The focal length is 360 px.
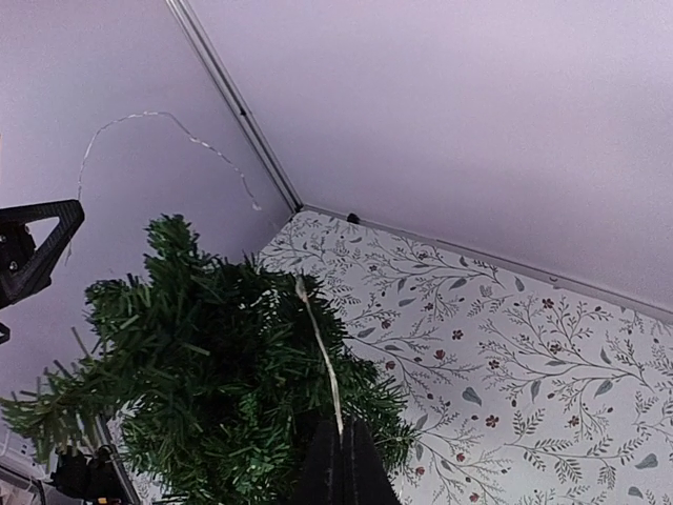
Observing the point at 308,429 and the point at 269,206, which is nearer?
the point at 308,429

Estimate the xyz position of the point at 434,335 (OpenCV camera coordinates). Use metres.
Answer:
(0.144, 0.126, 0.512)

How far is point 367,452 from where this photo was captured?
73 mm

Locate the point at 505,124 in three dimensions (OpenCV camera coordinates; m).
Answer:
(0.206, -0.155, 0.391)

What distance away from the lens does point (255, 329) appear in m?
0.202

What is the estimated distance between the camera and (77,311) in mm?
600

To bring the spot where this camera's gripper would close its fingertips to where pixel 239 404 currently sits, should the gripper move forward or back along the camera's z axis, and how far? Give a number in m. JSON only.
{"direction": "forward", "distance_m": 0.088}

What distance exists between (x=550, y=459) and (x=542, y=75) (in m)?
0.436

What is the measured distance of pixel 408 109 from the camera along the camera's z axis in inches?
18.75

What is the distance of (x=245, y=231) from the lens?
2.825 feet

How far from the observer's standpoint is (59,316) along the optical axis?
22.57 inches

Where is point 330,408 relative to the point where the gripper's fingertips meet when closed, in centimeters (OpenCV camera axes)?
(-0.5, 3.7, 9.7)

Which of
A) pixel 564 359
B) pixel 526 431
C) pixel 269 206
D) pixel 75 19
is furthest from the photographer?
pixel 269 206

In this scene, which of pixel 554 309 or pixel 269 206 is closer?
pixel 554 309

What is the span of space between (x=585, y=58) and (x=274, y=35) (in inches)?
18.28

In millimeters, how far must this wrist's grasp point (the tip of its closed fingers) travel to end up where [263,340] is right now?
112

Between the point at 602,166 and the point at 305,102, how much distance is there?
0.490 m

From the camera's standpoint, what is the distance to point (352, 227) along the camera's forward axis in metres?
0.756

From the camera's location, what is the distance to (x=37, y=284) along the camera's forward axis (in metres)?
0.188

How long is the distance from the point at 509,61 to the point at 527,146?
112mm

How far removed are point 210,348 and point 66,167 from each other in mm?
596

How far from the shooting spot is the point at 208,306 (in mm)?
194

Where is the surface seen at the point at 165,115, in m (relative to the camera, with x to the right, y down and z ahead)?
(-0.353, -0.277, 0.642)

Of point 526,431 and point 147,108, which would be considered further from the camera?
point 147,108

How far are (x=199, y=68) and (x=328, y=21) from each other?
0.366 meters

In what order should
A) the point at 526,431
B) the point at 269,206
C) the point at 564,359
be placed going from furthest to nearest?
the point at 269,206
the point at 564,359
the point at 526,431

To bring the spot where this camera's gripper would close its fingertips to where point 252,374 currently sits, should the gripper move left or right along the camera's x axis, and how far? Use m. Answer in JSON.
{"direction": "left", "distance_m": 0.049}
